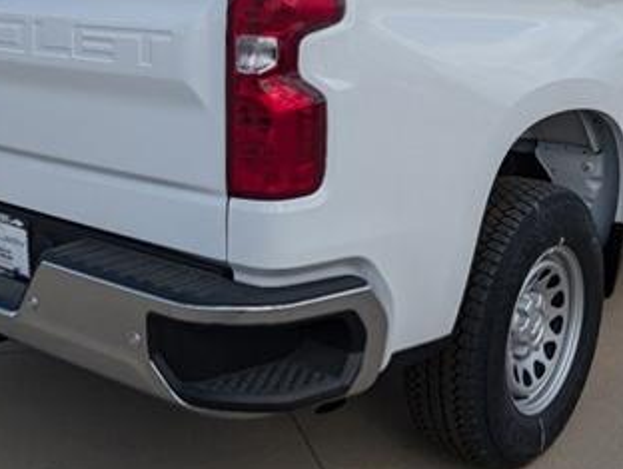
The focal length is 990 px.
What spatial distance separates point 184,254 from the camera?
2.24 meters

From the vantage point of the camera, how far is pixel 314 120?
2.07m

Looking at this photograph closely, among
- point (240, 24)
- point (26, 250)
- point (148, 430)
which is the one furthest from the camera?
point (148, 430)

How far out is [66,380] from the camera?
12.2 ft

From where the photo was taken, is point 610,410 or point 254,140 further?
point 610,410

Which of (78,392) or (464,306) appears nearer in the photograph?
(464,306)

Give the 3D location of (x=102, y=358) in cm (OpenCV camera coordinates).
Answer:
(-47, 27, 228)

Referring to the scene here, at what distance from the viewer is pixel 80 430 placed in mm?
3345

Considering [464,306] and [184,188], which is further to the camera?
[464,306]

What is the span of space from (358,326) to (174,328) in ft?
1.34

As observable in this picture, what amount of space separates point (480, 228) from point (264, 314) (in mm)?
824

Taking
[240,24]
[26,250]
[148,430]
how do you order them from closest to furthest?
[240,24] < [26,250] < [148,430]

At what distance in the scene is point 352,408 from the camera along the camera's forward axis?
350cm

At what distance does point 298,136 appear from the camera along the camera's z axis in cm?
206

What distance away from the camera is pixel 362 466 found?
10.2 ft

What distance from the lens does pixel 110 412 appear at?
3.47 meters

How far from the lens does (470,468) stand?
306 centimetres

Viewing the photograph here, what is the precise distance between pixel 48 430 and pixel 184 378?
133 cm

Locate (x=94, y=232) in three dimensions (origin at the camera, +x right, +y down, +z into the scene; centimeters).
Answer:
(-52, -1, 243)

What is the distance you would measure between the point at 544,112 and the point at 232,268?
1.11 metres

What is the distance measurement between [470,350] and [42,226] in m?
1.16

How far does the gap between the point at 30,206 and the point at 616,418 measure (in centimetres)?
208

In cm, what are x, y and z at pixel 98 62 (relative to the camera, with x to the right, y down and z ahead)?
(-49, -40, 227)
